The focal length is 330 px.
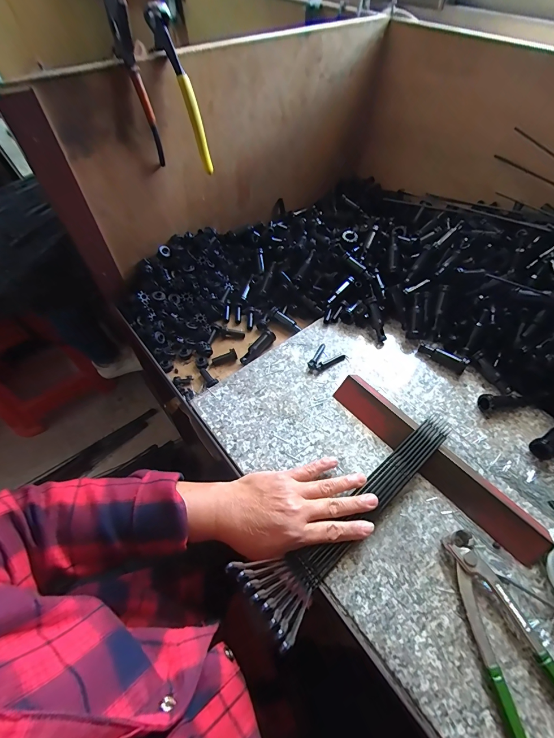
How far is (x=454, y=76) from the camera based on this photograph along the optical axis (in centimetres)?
52.2

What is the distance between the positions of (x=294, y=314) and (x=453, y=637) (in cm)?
44.7

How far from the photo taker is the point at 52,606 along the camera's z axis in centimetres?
22.7

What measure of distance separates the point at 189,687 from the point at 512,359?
1.698ft

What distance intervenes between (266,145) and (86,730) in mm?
692

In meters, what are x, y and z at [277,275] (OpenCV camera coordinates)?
(0.000, -0.162, 0.563)

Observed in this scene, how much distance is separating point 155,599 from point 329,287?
512mm

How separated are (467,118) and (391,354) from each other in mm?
432

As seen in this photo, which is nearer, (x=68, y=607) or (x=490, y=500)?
(x=68, y=607)

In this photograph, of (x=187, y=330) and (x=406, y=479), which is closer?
(x=406, y=479)

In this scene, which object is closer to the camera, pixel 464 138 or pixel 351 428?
pixel 351 428

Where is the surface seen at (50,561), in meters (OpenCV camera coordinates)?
(-0.202, 0.172, 0.290)

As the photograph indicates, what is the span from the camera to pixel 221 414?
42.0 cm

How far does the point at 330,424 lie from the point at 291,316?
0.218 meters

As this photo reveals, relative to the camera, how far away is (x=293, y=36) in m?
0.472

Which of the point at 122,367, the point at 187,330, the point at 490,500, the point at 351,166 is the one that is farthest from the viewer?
the point at 122,367

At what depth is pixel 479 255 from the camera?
48.3 centimetres

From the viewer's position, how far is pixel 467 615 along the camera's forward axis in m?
0.300

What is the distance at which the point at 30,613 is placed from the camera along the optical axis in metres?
0.214

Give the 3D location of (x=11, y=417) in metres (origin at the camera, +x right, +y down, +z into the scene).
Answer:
(-1.048, 0.190, 1.282)

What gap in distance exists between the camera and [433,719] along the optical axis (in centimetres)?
26.5

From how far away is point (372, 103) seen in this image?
0.618 metres

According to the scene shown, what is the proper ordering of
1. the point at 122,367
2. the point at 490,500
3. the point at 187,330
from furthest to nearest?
the point at 122,367 > the point at 187,330 > the point at 490,500
